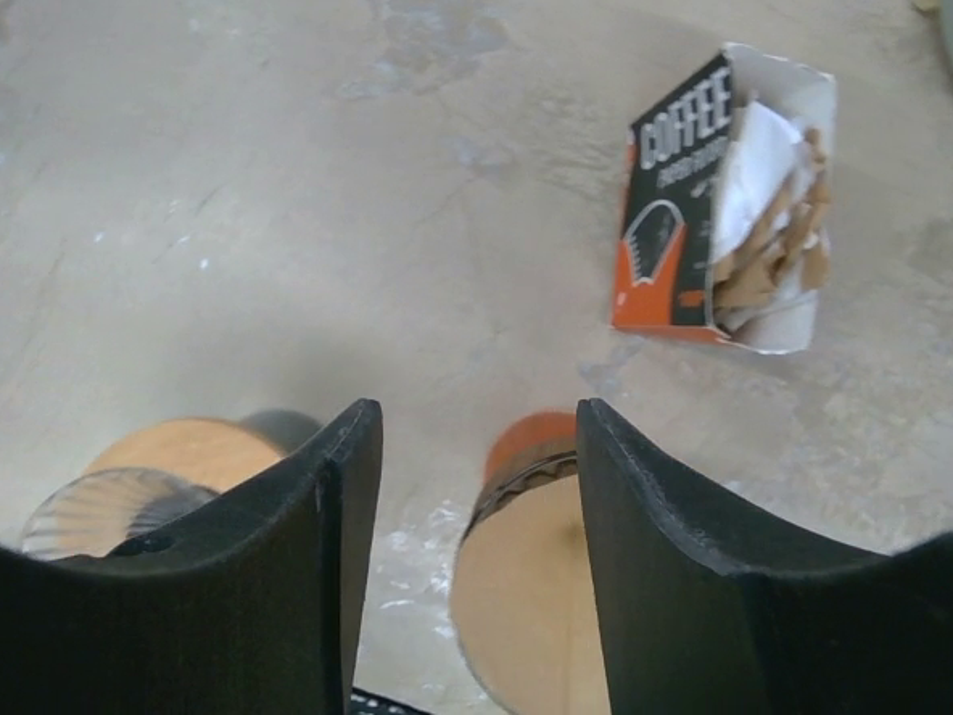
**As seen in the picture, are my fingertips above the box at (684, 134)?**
No.

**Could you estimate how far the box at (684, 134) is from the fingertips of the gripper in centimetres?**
27.7 centimeters.

